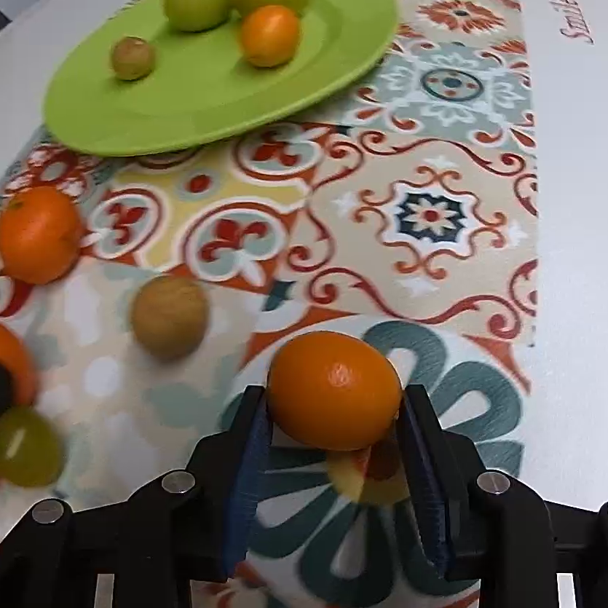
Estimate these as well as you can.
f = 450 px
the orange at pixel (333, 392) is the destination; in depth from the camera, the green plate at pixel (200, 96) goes closer
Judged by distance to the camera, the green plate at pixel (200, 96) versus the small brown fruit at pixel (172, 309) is farther.
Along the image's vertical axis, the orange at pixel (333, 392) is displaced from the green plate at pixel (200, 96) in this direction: down.
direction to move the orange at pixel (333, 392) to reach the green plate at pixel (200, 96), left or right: left
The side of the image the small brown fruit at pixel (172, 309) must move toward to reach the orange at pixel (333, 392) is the right.
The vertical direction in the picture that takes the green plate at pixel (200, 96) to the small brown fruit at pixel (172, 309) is down.
